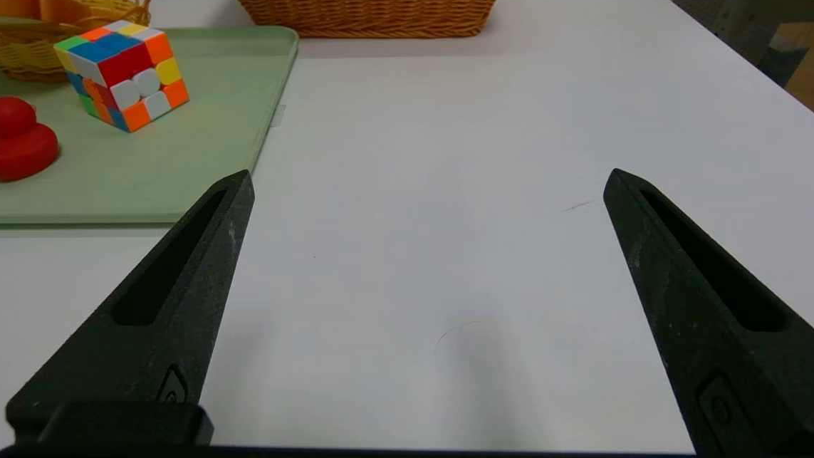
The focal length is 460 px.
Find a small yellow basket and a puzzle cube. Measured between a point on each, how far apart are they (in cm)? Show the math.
Small yellow basket: at (11, 47), depth ≈ 35.9 cm
Puzzle cube: at (119, 63), depth ≈ 30.7 cm
Gap in the image plane ≈ 11.9 cm
Depth gap = 35.9 − 30.7 = 5.2 cm
Distance = √(gap in the image plane² + depth gap²) = √(11.9² + 5.2²) = 13.0 cm
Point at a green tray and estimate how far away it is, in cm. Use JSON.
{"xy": [122, 177], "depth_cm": 29.6}
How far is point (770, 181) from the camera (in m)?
0.280
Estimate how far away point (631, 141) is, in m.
0.313
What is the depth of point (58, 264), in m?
0.244
